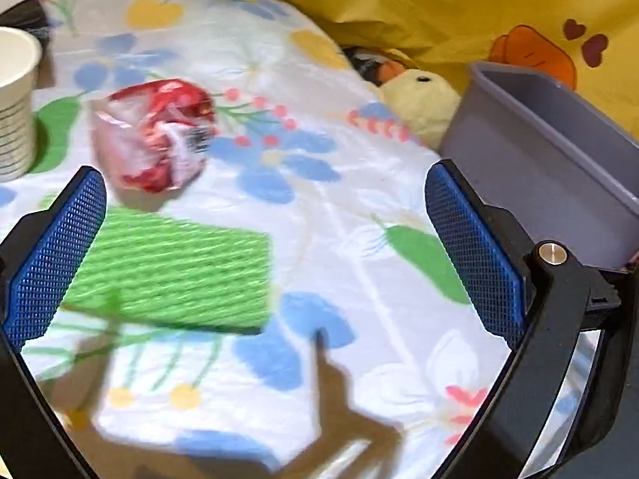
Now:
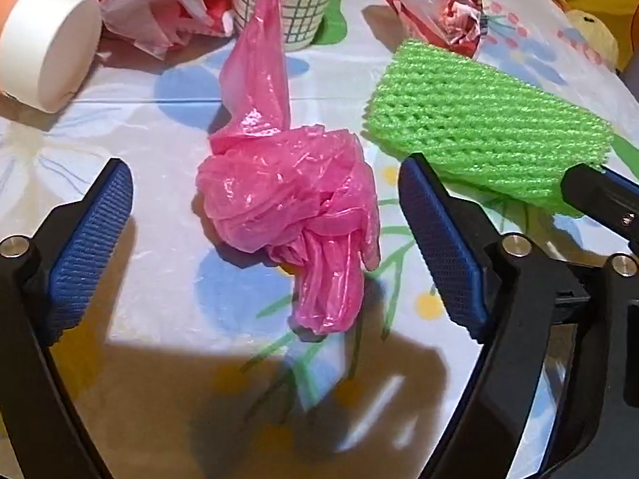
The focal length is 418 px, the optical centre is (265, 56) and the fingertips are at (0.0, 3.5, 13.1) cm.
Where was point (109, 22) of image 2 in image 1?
out of view
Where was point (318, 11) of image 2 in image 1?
[16, 146]
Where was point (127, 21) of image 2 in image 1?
out of view
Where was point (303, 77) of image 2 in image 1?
[7, 207]
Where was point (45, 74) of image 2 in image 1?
out of view
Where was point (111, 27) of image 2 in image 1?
out of view
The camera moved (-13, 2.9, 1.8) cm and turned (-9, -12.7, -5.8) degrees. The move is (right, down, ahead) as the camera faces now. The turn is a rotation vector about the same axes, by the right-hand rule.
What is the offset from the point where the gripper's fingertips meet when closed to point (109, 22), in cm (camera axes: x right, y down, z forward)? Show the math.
Match in image 1: out of view, so can't triangulate
Depth by eye ≈ 17.7 cm
Right of the camera ≈ -7.0 cm
Down from the camera ≈ -1.5 cm
From the fingertips = (right, down, depth) − fingertips = (-7.0, -1.5, 17.7) − (0.0, 3.5, 13.1) = (-7.0, -5.0, 4.6) cm
Between the fingers? no
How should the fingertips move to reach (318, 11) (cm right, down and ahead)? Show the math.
Match in image 1: (16, 146)
Lens distortion: too large to triangulate
Depth by eye ≈ 22.4 cm
Right of the camera = (x − centre x) × depth / focal length = (318 − 265) × 22.4 / 418 = 2.8 cm
Down from the camera = (y − centre y) × depth / focal length = (11 − 56) × 22.4 / 418 = -2.4 cm
From the fingertips = (right, down, depth) − fingertips = (2.8, -2.4, 22.4) − (0.0, 3.5, 13.1) = (2.8, -5.9, 9.3) cm
Between the fingers? no
